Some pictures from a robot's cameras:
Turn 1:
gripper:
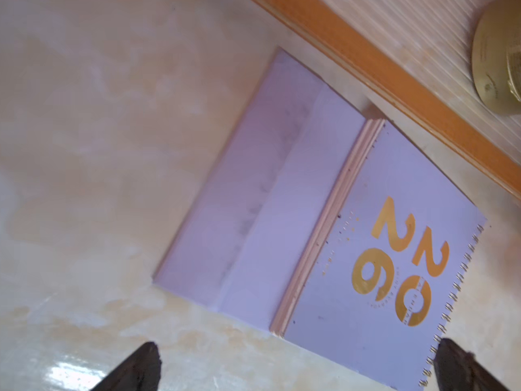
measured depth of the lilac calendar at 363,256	6.9in
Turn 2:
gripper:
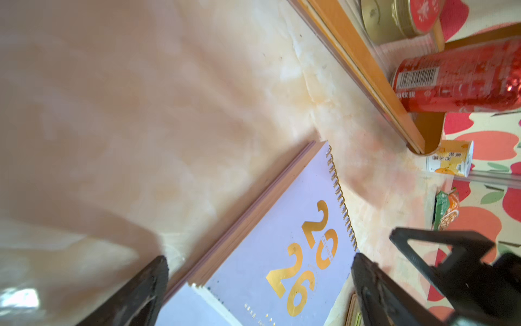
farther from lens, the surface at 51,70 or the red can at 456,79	The red can at 456,79
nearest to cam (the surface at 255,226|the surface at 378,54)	The surface at 255,226
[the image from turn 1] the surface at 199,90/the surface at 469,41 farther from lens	The surface at 469,41
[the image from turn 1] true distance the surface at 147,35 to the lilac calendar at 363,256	7.0in
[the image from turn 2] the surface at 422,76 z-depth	8.2in
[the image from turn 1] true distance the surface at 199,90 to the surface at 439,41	7.8in
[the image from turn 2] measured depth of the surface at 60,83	2.8in
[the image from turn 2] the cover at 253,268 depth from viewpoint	4.7in
